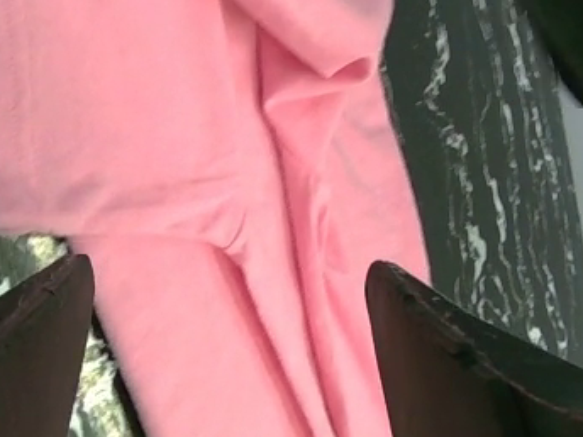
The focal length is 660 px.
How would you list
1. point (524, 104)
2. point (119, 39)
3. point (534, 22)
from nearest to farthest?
point (119, 39) < point (534, 22) < point (524, 104)

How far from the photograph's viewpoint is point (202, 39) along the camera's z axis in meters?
0.251

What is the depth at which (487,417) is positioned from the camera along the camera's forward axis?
8.2 cm

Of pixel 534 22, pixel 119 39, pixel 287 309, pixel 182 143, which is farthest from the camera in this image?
pixel 534 22

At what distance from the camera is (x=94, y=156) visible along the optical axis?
0.719 ft

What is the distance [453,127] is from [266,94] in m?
0.218

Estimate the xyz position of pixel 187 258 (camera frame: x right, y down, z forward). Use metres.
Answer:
(-0.041, 0.015, 0.257)

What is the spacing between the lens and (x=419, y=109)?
43.7cm

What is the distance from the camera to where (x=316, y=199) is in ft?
1.013

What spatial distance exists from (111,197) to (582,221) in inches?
25.20

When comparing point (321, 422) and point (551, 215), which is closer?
point (321, 422)

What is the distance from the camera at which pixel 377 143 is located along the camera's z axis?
0.373m

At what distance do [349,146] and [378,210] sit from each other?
41mm

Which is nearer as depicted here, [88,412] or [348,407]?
[88,412]

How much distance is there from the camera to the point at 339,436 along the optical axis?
1.089 ft

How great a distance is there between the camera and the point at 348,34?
276mm

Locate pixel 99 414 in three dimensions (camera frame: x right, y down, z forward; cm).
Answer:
(-6.9, 7.0, 23.3)

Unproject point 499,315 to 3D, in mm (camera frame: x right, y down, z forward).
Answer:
(159, 75, 527)

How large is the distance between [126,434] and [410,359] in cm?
16.2

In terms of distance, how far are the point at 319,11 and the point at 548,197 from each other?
0.437 meters

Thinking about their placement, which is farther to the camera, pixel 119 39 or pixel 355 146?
pixel 355 146

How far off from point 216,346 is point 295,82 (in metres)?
0.120

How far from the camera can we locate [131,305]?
9.31 inches
